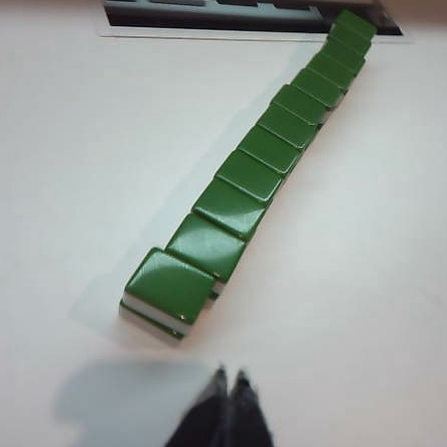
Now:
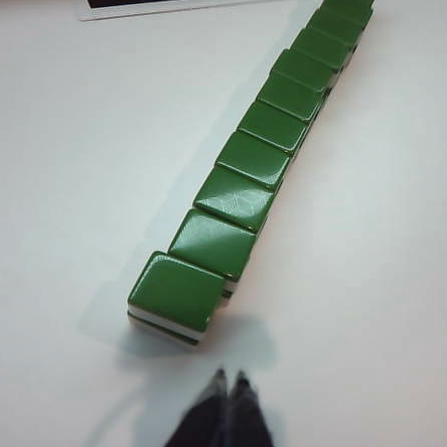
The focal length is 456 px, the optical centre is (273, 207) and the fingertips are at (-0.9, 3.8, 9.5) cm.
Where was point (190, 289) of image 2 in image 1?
[184, 285]
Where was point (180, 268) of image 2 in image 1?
[176, 265]
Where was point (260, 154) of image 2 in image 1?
[256, 173]
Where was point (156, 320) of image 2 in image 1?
[147, 311]
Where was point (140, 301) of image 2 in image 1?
[137, 290]
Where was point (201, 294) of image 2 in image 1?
[193, 290]
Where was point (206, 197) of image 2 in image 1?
[205, 205]
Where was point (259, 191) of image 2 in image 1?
[252, 205]
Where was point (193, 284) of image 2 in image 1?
[187, 280]
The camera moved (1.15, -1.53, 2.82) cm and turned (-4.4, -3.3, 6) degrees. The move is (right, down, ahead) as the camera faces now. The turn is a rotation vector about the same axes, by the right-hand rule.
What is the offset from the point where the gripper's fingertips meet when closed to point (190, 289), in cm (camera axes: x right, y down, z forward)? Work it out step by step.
Same point in image 1: (184, 285)
Lens distortion: small
Corrected for the turn = (184, 285) rotated by (4.4, 3.3, -6) degrees = (218, 256)
Shift in y = 256 − 289 = -33 px
Pixels from centre = 256 − 207 = 49 px
Depth = (focal length × move down − pixels from centre × move ahead) ÷ shift = (456 × (-1.53) − 49 × 2.82) ÷ (-33) = (-697.68 − 138.18) ÷ (-33) = -835.86 ÷ (-33) = 25.3 cm
Right of the camera = (x − centre x) × depth ÷ focal length = (190 − 273) × 25.3 ÷ 456 = -4.6 cm
Down from the camera = (y − centre y) × depth ÷ focal length = (289 − 207) × 25.3 ÷ 456 = 4.5 cm
Offset = (right, down, depth) − fingertips = (-4.6, 4.5, 25.3) − (-0.9, 3.8, 9.5) = (-3.7, 0.7, 15.8) cm
Would the fingertips close on that exact spot? no
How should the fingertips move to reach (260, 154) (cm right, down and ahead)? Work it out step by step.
Same point in image 1: (256, 173)
Lens distortion: small
Corrected for the turn = (256, 173) rotated by (4.4, 3.3, -6) degrees = (277, 138)
Shift in x = 277 − 260 = 17 px
Pixels from centre = 277 − 273 = 4 px
Depth = (focal length × move right − pixels from centre × move ahead) ÷ shift = (456 × 1.15 − 4 × 2.82) ÷ 17 = (524.4 − 11.28) ÷ 17 = 513.12 ÷ 17 = 30.2 cm
Right of the camera = (x − centre x) × depth ÷ focal length = (260 − 273) × 30.2 ÷ 456 = -0.9 cm
Down from the camera = (y − centre y) × depth ÷ focal length = (154 − 207) × 30.2 ÷ 456 = -3.5 cm
Offset = (right, down, depth) − fingertips = (-0.9, -3.5, 30.2) − (-0.9, 3.8, 9.5) = (0.0, -7.3, 20.7) cm
Would the fingertips close on that exact spot? no
